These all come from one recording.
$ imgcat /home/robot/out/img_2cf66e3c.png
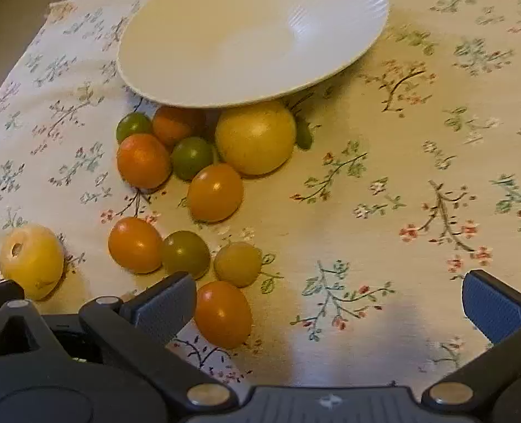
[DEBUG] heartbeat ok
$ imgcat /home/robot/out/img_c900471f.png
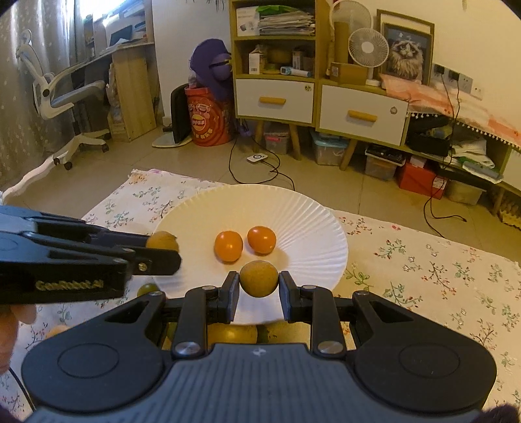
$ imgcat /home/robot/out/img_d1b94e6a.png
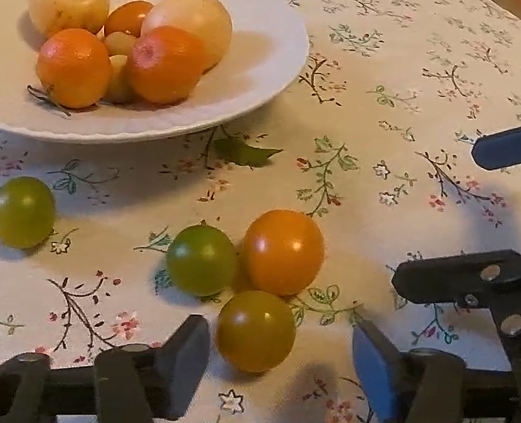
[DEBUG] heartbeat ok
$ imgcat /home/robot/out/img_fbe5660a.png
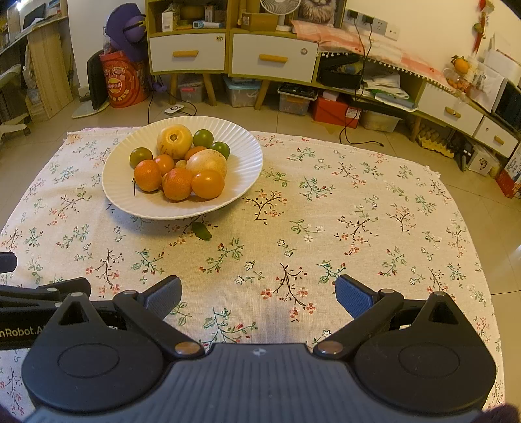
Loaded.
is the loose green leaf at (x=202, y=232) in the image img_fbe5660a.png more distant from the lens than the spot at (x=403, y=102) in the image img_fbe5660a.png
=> no
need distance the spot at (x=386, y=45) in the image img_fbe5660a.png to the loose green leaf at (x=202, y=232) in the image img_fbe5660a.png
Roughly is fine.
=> Going straight from the spot at (x=386, y=45) in the image img_fbe5660a.png to the loose green leaf at (x=202, y=232) in the image img_fbe5660a.png covers 118 cm.
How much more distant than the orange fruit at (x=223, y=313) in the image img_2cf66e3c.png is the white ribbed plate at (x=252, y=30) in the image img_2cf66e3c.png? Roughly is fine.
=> The additional distance from the camera to the white ribbed plate at (x=252, y=30) in the image img_2cf66e3c.png, beyond the orange fruit at (x=223, y=313) in the image img_2cf66e3c.png, is 12 cm.
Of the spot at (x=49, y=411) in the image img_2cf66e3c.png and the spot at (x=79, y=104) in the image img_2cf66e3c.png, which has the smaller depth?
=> Comparing the spot at (x=49, y=411) in the image img_2cf66e3c.png and the spot at (x=79, y=104) in the image img_2cf66e3c.png, the smaller distance from the camera belongs to the spot at (x=49, y=411) in the image img_2cf66e3c.png.
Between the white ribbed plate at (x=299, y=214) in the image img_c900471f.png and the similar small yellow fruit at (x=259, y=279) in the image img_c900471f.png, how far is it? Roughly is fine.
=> The straight-line distance between the similar small yellow fruit at (x=259, y=279) in the image img_c900471f.png and the white ribbed plate at (x=299, y=214) in the image img_c900471f.png is 17 cm.
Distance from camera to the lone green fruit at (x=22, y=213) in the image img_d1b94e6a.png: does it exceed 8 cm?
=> yes
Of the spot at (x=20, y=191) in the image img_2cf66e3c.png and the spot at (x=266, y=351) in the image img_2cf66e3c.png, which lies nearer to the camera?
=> Comparing how far the spot at (x=20, y=191) in the image img_2cf66e3c.png and the spot at (x=266, y=351) in the image img_2cf66e3c.png are from the camera, the nearer is the spot at (x=266, y=351) in the image img_2cf66e3c.png.
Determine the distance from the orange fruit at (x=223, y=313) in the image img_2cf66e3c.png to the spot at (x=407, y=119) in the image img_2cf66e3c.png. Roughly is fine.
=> The orange fruit at (x=223, y=313) in the image img_2cf66e3c.png and the spot at (x=407, y=119) in the image img_2cf66e3c.png are 17 cm apart.
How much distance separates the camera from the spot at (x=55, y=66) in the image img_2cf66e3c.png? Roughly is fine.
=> Relative to the camera, the spot at (x=55, y=66) in the image img_2cf66e3c.png sits at a depth of 37 cm.
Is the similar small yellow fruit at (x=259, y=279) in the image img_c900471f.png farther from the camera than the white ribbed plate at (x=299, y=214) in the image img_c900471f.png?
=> no
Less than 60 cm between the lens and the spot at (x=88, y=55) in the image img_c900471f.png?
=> no
